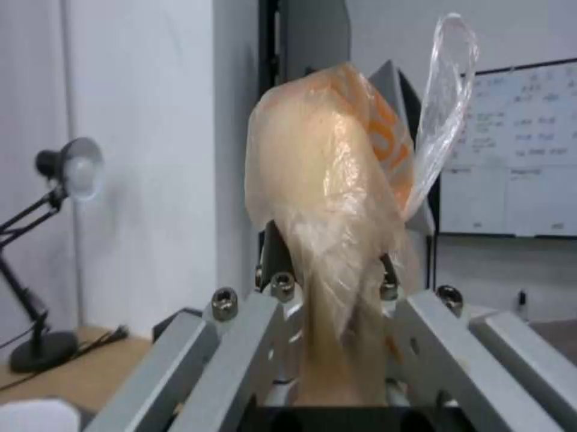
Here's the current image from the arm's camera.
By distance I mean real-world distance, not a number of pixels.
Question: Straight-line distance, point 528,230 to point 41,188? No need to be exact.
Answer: 116 in.

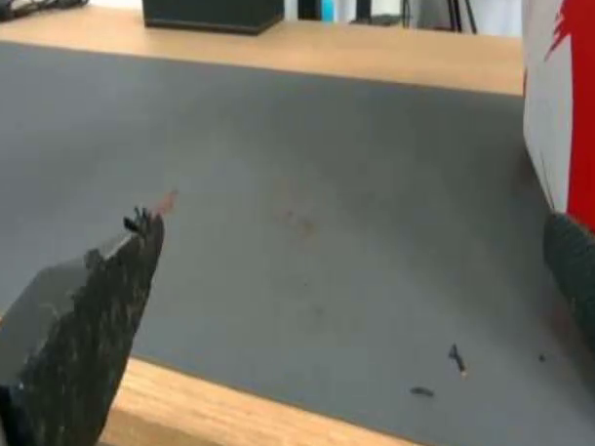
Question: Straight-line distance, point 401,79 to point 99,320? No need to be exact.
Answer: 20 in.

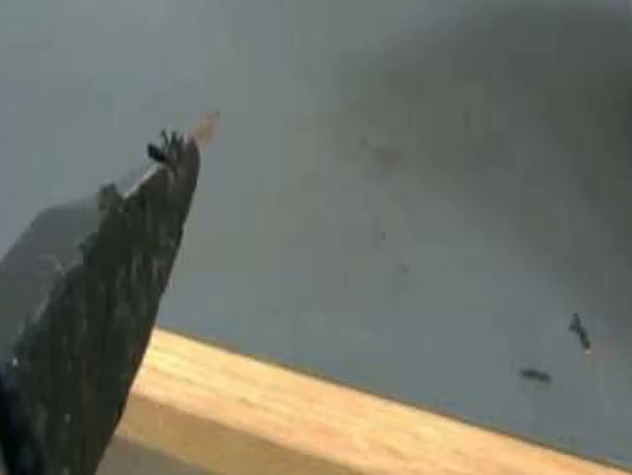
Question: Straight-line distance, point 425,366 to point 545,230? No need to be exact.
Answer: 3 in.

